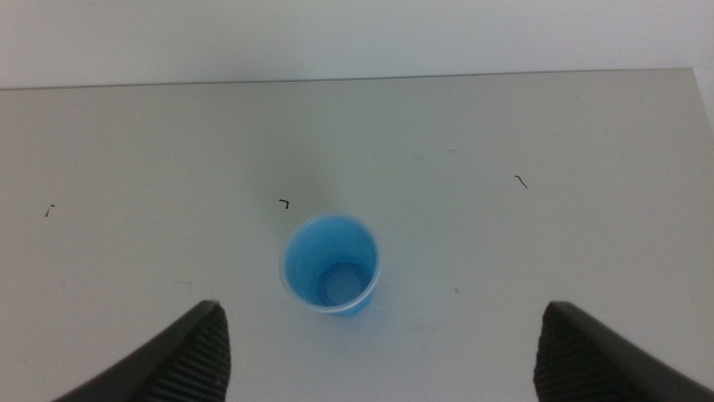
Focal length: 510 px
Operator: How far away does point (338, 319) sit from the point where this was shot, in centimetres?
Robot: 41.8 cm.
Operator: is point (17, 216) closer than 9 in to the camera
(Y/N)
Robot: N.
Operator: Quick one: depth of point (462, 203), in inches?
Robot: 17.8 in.
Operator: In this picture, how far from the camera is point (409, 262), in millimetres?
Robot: 433 mm.
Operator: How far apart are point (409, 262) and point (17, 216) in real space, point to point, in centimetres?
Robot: 37.8 cm.
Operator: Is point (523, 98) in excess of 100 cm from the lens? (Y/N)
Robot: N.
